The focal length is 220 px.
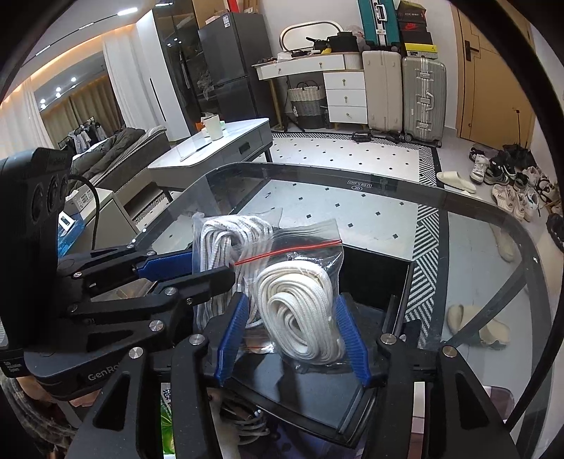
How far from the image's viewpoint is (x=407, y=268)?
129 mm

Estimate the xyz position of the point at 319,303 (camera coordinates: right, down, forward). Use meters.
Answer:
(0.015, 0.033, 0.117)

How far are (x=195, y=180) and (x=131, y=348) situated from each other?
939 mm

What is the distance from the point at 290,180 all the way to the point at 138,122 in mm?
3462

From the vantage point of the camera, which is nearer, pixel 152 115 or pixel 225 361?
pixel 225 361

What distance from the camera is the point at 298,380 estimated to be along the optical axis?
0.469 feet

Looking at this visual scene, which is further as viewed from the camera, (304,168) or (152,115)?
(152,115)

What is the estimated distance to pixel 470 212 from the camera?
10.62 inches

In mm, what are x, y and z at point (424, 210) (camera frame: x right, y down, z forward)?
(215, -55, 302)

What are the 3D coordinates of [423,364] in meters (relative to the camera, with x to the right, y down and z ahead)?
(0.050, 0.046, 0.063)

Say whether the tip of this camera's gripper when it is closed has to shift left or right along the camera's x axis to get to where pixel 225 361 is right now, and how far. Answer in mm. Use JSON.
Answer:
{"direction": "left", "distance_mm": 26}

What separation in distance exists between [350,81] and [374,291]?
1787mm

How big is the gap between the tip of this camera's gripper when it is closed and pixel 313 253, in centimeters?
3.4

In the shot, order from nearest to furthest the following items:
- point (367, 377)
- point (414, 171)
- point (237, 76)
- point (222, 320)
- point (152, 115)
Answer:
point (367, 377), point (222, 320), point (414, 171), point (237, 76), point (152, 115)

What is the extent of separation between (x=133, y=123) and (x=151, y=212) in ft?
7.450

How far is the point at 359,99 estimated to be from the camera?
1388 mm

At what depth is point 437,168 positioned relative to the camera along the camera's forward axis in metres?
1.096

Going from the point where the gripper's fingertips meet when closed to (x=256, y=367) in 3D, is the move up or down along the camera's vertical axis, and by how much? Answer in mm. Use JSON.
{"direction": "down", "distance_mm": 64}

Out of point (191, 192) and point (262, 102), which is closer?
point (191, 192)

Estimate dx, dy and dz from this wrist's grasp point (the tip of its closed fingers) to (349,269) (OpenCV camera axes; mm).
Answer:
(43, -18, 32)

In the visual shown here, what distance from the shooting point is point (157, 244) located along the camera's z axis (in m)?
0.350

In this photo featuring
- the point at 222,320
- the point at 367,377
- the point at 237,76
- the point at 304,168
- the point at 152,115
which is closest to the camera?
the point at 367,377

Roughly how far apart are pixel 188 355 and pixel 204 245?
10.1 centimetres

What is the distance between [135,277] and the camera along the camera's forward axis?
12.5 cm

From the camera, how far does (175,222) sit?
0.390 meters

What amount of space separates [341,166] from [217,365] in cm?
132.1

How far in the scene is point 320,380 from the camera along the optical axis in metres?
0.140
